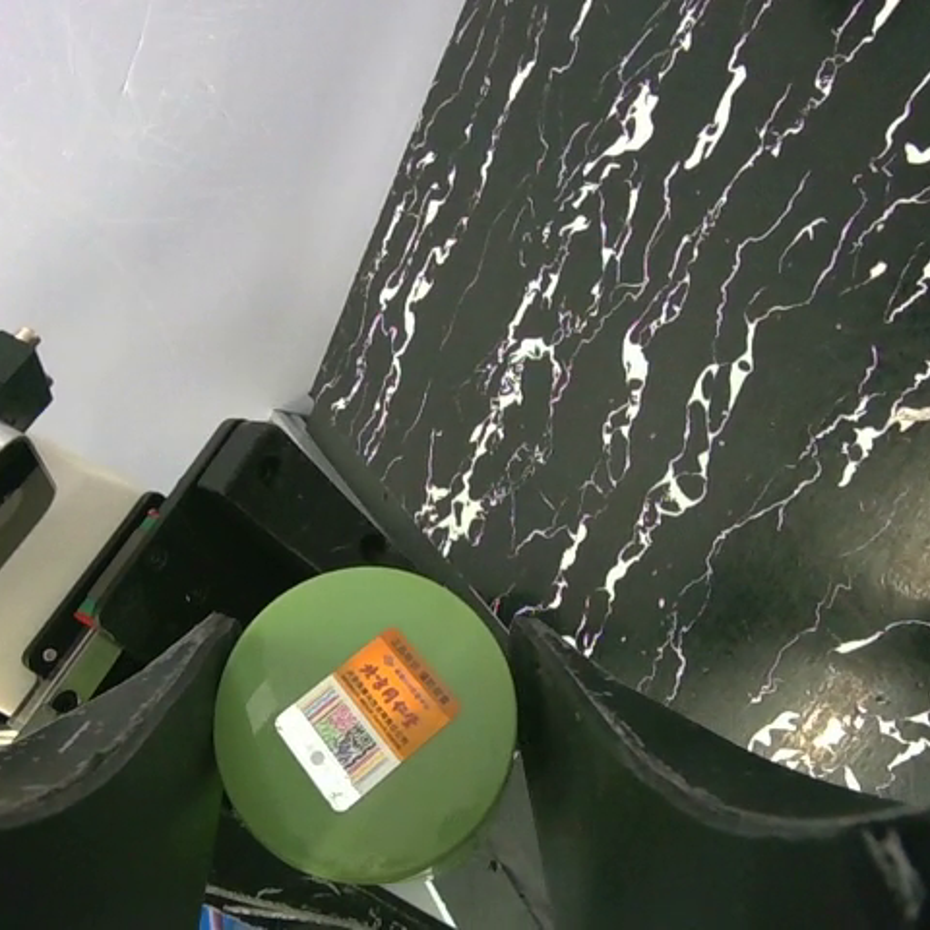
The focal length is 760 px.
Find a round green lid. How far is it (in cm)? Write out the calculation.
Location: (365, 702)
Edge pixels: (365, 568), (365, 882)
Apparent span = 882 − 568 = 314 px
True span ≈ 4.7 cm
Distance = focal length × true span / apparent span = 760 × 4.7 / 314 = 11.4 cm
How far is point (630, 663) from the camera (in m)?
0.092
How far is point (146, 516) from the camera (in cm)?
18.1
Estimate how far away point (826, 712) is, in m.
0.309
